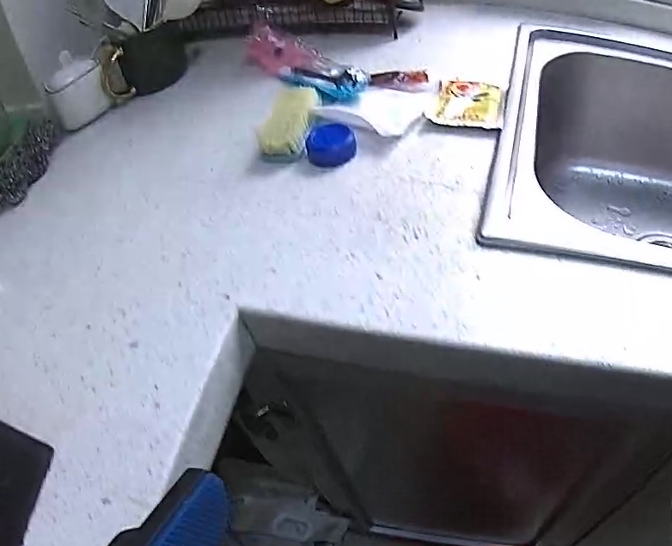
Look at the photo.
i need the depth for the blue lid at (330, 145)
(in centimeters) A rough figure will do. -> 43 cm
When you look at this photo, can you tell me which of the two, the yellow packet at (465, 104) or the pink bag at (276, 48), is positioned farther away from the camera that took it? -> The pink bag
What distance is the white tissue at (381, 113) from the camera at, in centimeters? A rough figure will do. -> 48 cm
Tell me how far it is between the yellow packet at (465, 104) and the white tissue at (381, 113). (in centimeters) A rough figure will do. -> 8 cm
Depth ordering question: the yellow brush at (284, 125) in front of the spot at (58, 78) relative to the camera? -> Yes
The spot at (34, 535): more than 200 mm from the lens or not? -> Yes
